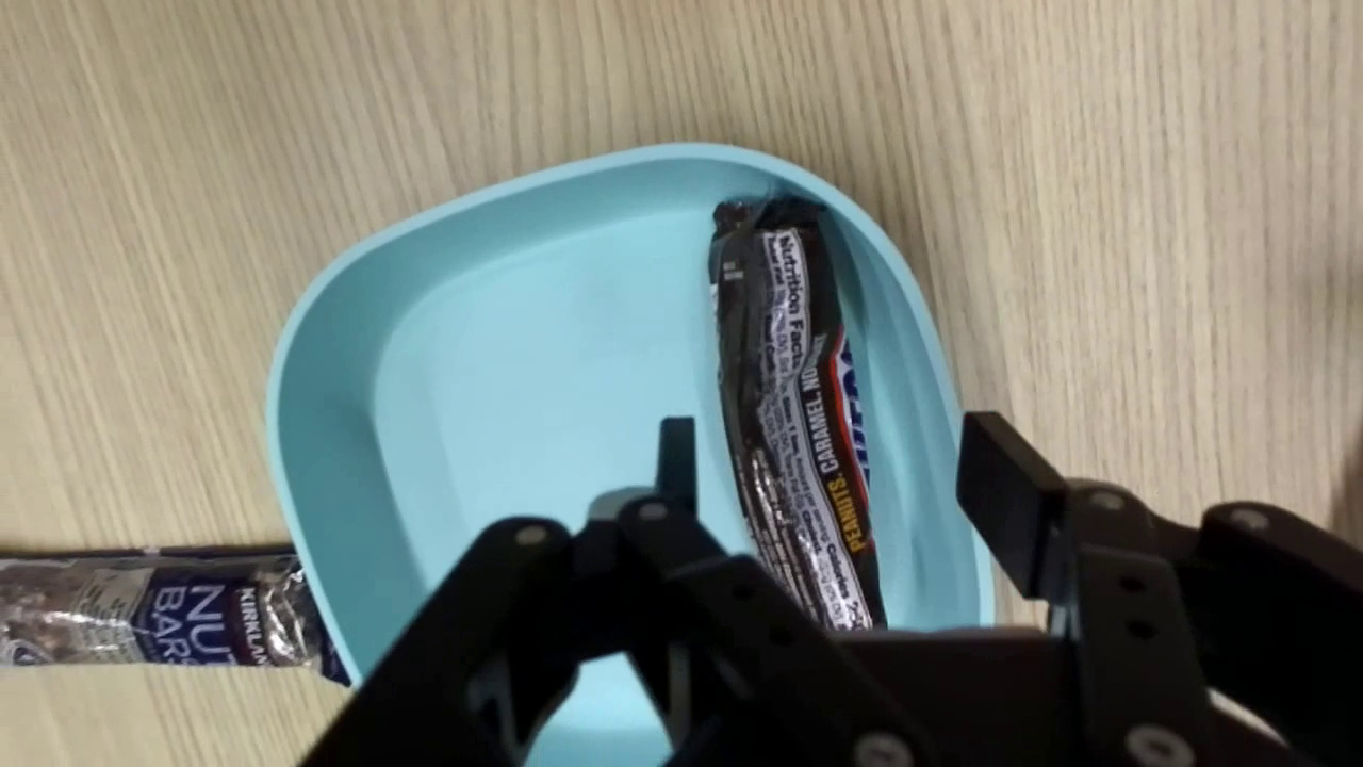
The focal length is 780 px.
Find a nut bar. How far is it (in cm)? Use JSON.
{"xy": [161, 612], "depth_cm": 25.8}
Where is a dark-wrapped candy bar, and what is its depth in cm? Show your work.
Position in the image: (787, 393)
Opposite edges: (725, 425), (855, 408)
Span in pixels = sqrt((855 - 725)^2 + (425 - 408)^2) = 131 px
Actual span: about 3.2 cm
Distance from the camera = focal length * actual span / span in pixels = 780 * 3.2 / 131 = 19.1 cm
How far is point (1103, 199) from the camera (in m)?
0.206
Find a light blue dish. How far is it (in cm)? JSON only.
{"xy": [532, 351], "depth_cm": 23.9}
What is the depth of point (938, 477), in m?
0.215
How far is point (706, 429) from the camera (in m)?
0.235
